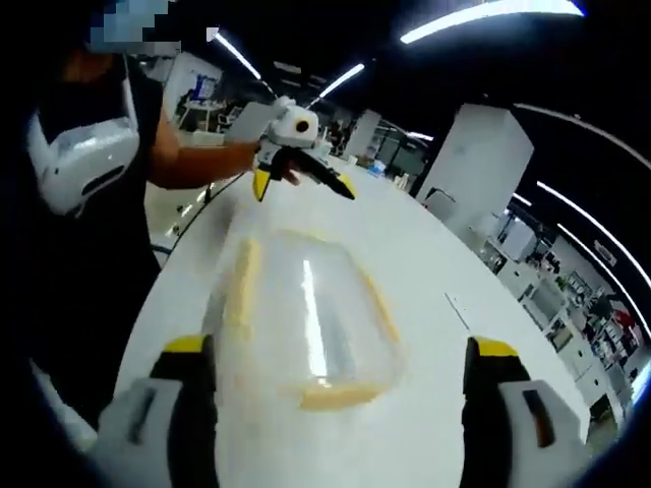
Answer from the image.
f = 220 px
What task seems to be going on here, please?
Someone seems to be using hand-held grippers to handle a clear, yellow-edged item on a table.

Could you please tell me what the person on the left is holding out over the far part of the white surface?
A gripper with yellow-tipped fingers

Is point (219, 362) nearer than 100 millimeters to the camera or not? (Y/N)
N.

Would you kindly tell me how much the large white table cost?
I'm afraid the photo can't show what the table cost.

